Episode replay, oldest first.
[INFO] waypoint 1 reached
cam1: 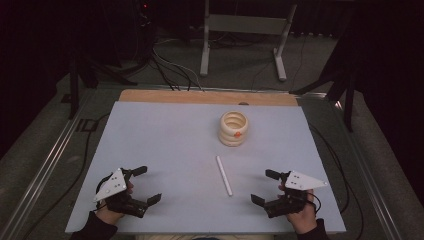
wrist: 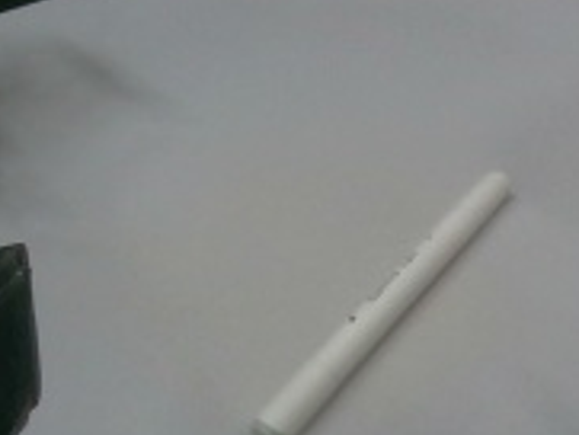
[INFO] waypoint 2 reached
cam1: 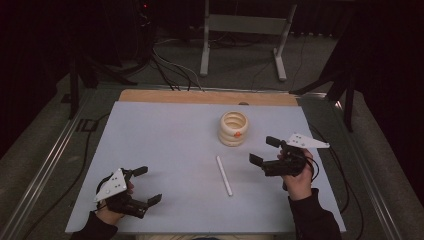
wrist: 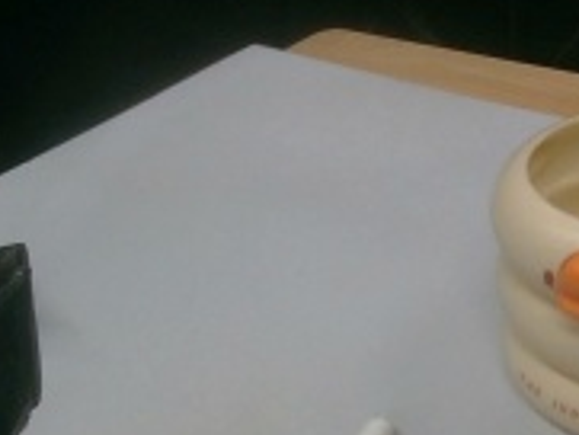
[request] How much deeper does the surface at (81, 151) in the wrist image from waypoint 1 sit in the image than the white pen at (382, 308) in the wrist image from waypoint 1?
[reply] 13.1cm
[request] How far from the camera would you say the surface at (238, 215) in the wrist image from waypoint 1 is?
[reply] 29.7cm
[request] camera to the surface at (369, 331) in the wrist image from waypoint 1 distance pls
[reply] 22.2cm
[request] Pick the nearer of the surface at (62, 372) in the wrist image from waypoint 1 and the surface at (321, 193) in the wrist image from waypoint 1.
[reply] The surface at (62, 372) in the wrist image from waypoint 1
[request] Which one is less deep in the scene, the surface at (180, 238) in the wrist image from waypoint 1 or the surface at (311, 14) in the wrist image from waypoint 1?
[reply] The surface at (180, 238) in the wrist image from waypoint 1
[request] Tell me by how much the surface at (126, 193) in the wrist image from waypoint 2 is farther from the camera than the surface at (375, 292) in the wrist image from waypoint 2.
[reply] 14.9cm
